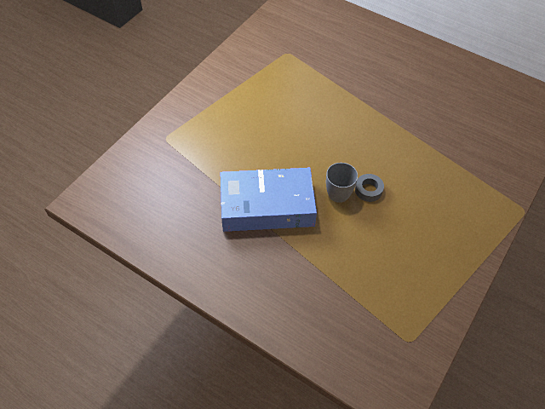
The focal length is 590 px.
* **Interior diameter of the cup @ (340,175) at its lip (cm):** 5.7
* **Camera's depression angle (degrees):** 56
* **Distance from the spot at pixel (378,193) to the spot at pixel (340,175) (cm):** 8.3
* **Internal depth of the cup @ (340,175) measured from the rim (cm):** 5.9
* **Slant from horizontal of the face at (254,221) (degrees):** 89
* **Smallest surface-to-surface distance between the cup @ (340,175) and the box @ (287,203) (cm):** 2.7
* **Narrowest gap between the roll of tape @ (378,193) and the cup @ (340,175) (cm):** 0.8
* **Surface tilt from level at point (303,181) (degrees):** 0
